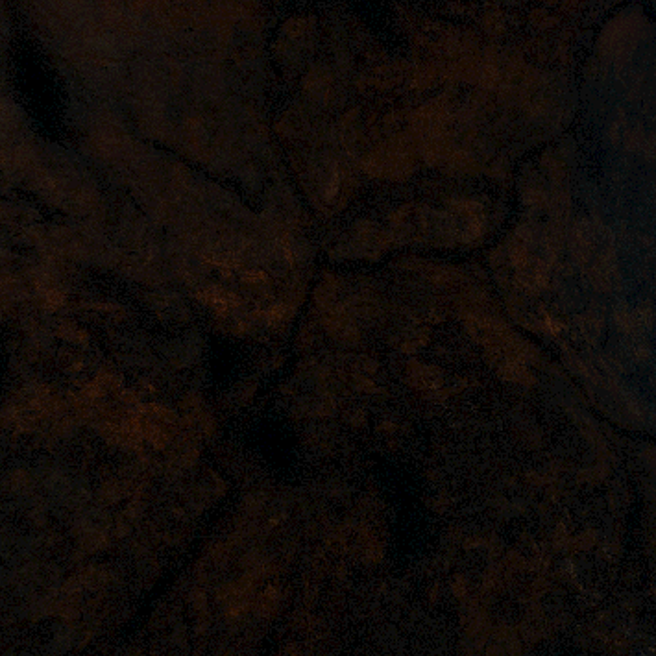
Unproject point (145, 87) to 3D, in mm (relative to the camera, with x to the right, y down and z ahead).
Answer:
(-763, -1001, 2395)

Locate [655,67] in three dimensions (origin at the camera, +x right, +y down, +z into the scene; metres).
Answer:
(2.69, -2.16, 4.86)

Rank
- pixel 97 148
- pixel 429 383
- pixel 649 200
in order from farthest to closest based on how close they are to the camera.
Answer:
pixel 649 200 > pixel 429 383 > pixel 97 148

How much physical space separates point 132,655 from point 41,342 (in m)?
1.14

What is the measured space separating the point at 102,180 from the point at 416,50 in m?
1.89

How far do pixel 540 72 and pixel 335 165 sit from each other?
1.46 m

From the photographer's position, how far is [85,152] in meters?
2.30

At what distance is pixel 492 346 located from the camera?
3.32 m

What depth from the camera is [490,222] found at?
11.9ft

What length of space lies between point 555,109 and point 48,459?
348 cm

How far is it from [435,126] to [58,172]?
2.15 meters

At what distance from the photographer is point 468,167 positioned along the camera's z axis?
3581mm

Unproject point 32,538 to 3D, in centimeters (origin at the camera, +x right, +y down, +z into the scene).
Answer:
(-101, 71, 202)

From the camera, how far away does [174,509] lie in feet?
7.49

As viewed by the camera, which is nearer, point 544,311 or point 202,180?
point 202,180

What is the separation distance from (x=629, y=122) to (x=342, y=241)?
126 inches

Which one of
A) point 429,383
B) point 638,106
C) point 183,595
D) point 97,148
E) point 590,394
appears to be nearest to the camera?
point 183,595

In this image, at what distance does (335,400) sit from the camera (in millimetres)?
3012

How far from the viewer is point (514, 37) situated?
3300 millimetres

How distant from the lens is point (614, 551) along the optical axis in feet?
10.5

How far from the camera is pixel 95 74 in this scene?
7.39 feet

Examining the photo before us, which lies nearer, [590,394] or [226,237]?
[226,237]

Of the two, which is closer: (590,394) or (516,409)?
(516,409)
